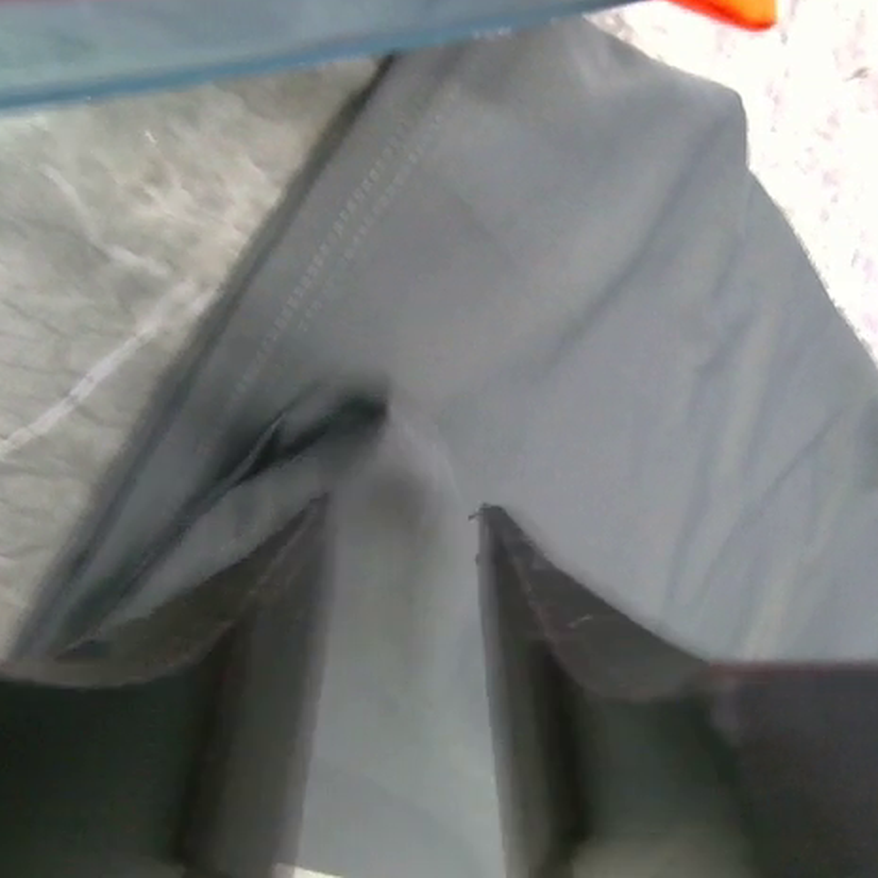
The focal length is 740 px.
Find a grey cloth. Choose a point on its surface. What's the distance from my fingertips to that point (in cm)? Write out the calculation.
Where the fingertips would meet: pixel (405, 517), depth ≈ 14.9 cm
Grey cloth: pixel (537, 244), depth ≈ 23.9 cm
Forward = object depth − fingertip depth = 23.9 − 14.9 = 9.0 cm
Right of the fingertips ≈ 3.9 cm
Down from the fingertips ≈ -7.8 cm
Straight-line distance = √(forward² + right² + down²) = √(9.0² + 3.9² + (-7.8)²) = 12.5 cm
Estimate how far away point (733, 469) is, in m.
0.345
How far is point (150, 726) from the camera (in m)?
0.073
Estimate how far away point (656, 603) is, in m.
0.334
